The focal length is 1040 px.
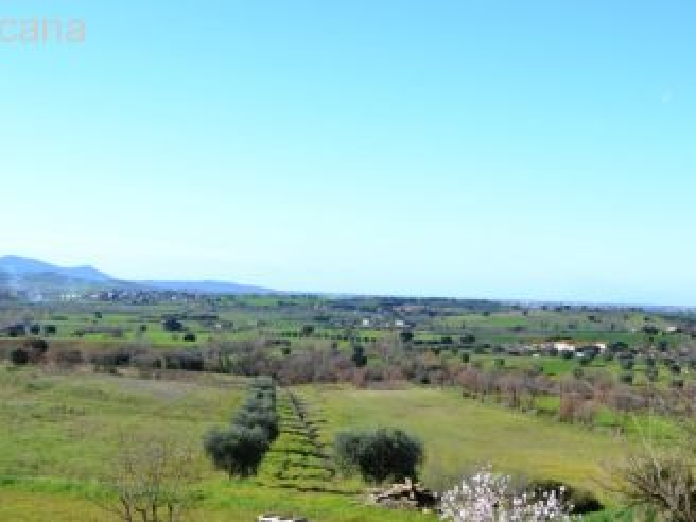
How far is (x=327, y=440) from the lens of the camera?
78.4 m

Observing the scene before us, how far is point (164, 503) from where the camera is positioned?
114 ft

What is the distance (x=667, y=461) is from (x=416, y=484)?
1778 centimetres

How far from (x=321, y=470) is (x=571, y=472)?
14636 millimetres

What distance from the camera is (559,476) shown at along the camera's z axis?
5416 cm

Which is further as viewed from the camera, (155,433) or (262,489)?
(155,433)

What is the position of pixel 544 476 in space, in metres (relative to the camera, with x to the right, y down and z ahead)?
(9.70, 10.64, 51.39)

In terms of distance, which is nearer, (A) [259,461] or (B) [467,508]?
(B) [467,508]

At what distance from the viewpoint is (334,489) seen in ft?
172

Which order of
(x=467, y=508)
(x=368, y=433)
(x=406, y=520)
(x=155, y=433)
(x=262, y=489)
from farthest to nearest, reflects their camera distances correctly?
1. (x=155, y=433)
2. (x=368, y=433)
3. (x=262, y=489)
4. (x=406, y=520)
5. (x=467, y=508)

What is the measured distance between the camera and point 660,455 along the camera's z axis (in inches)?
1145

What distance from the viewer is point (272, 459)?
218 ft

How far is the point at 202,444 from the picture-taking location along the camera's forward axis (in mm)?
63012

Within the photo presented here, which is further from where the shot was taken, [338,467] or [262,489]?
[338,467]

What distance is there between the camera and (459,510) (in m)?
16.5

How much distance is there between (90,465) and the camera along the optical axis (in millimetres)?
53109

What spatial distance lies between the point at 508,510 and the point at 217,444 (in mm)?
41282

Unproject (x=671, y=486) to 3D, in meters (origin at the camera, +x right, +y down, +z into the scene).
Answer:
(8.43, 5.89, 27.09)

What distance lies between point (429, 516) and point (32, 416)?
153 ft

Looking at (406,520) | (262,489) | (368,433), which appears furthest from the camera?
(368,433)

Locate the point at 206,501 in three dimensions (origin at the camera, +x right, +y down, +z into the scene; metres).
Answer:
(-5.64, 9.62, 41.67)

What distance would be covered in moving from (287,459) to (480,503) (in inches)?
2038

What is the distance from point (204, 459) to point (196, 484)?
13.4 m
